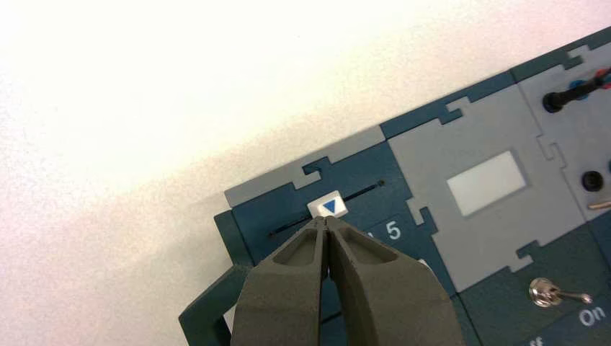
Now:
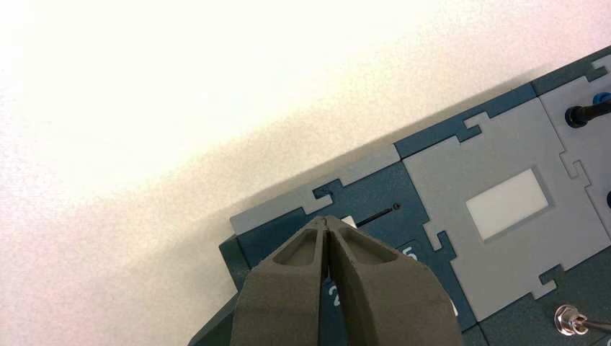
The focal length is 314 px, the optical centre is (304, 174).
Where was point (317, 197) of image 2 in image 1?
[306, 173]
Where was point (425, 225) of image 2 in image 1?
[408, 202]
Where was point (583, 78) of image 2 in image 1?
[560, 67]
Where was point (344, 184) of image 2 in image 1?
[332, 161]
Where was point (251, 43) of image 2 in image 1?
[249, 36]
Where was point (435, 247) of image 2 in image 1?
[417, 222]
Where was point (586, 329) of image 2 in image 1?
[560, 300]
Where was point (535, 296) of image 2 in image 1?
[512, 269]
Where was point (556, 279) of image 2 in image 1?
[532, 254]
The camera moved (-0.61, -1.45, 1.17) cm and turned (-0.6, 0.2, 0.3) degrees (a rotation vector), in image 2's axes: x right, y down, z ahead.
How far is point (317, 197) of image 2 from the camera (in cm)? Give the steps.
Match in image 1: (306, 173)
Lens distortion: small
Without the rotation = (306, 173) rotated by (0.6, -0.2, -0.3) degrees = (305, 170)
Shift in y = 170 − 197 = -27 px
Pixels from centre = 170 − 174 = -4 px
Depth = (focal length × move down − pixels from centre × move ahead) / shift = (314 × (-1.45) − (-4) × 1.17) / (-27) = (-455.3 − (-4.68)) / (-27) = -450.62 / (-27) = 16.7 cm
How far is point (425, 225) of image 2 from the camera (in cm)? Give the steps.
Match in image 1: (408, 202)
Lens distortion: small
Without the rotation = (408, 202) rotated by (0.6, -0.2, -0.3) degrees = (407, 198)
Shift in y = 198 − 225 = -27 px
Pixels from centre = 198 − 174 = 24 px
Depth = (focal length × move down − pixels from centre × move ahead) / shift = (314 × (-1.45) − 24 × 1.17) / (-27) = (-455.3 − 28.08) / (-27) = -483.38 / (-27) = 17.9 cm
